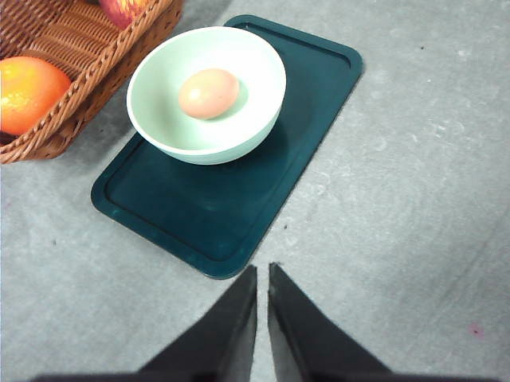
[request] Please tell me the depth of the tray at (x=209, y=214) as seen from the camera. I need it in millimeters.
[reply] 316mm.
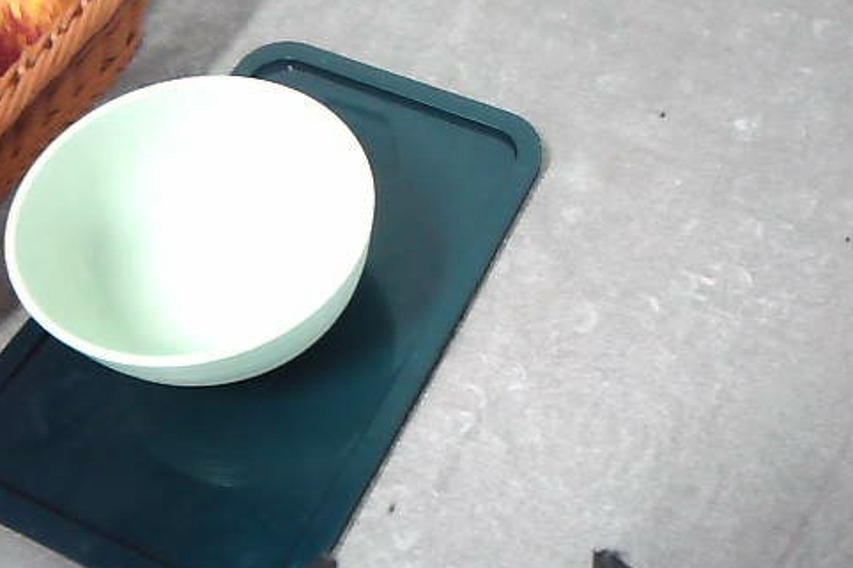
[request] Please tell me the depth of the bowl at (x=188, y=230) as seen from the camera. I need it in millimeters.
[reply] 343mm.
